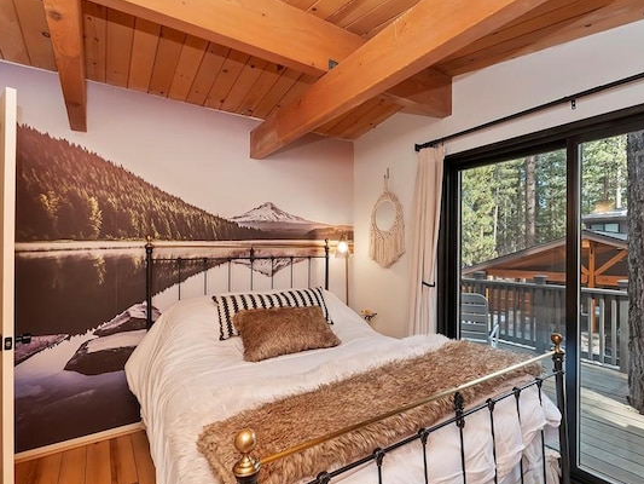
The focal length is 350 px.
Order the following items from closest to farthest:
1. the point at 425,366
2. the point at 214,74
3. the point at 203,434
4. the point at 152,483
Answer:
1. the point at 203,434
2. the point at 425,366
3. the point at 152,483
4. the point at 214,74

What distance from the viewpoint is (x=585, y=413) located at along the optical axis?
80.4 inches

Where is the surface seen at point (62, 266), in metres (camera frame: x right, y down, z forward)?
(-1.70, 0.16, 2.40)

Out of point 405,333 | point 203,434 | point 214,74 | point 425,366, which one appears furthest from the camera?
point 405,333

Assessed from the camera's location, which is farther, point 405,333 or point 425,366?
point 405,333

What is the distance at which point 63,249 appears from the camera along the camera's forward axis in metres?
2.41

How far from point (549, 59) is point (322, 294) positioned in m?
2.22

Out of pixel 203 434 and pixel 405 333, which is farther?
pixel 405 333

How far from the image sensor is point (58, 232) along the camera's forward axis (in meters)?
2.40

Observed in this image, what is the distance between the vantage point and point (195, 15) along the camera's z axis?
60.8 inches

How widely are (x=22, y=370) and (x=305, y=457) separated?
2.23 metres

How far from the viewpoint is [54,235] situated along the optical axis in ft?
7.84

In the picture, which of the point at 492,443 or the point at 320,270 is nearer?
the point at 492,443

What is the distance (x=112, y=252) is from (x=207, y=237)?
25.5 inches

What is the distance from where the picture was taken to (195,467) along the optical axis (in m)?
1.14

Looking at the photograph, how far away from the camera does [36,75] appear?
237 cm

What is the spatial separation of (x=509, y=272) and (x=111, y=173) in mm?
2898

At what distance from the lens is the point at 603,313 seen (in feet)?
6.46

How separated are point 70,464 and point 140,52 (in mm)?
2557

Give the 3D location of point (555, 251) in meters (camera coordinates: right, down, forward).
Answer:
(1.49, 0.06, 2.19)

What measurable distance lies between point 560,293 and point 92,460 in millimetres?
3127

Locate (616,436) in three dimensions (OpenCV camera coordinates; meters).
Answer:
(1.72, 1.13, 1.96)

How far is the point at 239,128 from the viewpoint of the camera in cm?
305
